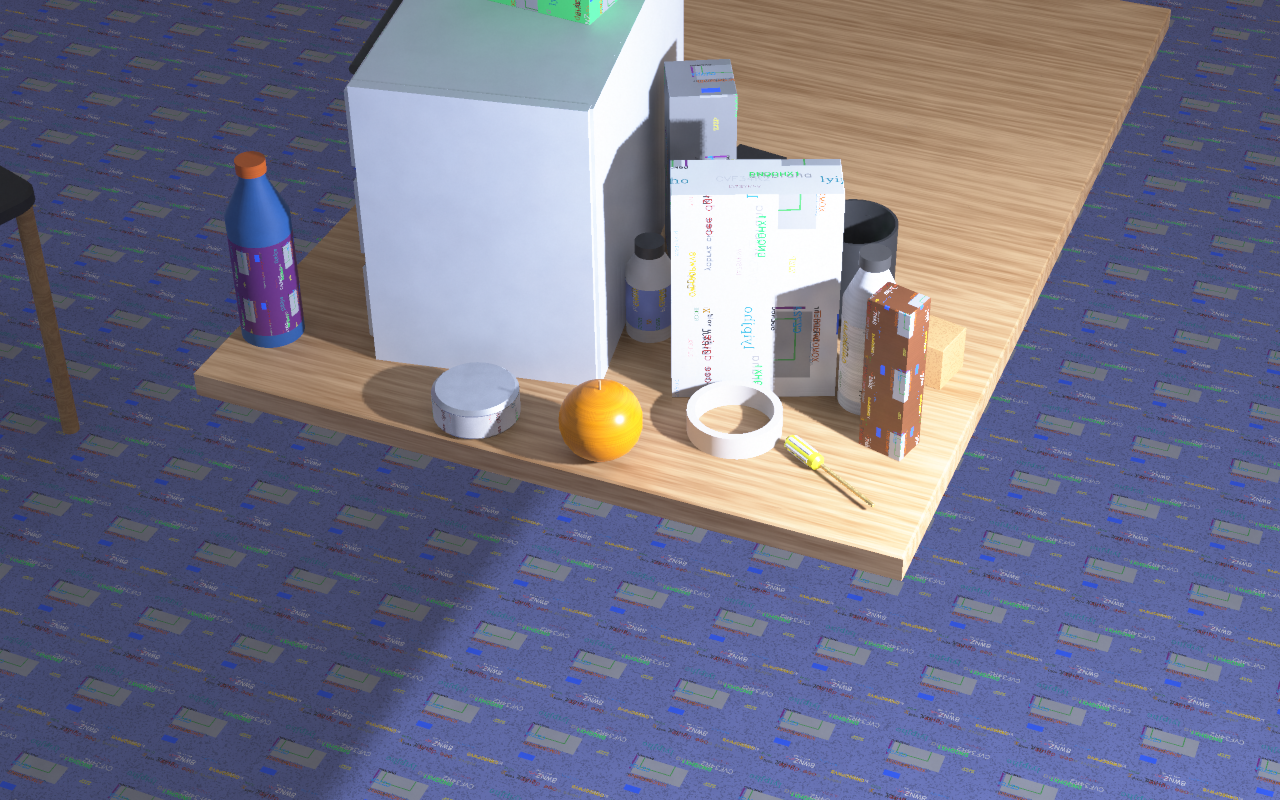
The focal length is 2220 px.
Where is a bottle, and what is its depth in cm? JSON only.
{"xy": [263, 257], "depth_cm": 218.1}
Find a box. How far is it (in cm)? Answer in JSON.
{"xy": [894, 370], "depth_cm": 203.5}
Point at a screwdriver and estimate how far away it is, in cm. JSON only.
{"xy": [816, 461], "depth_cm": 207.4}
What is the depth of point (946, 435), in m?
2.12
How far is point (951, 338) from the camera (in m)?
2.17
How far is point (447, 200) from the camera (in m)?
2.09
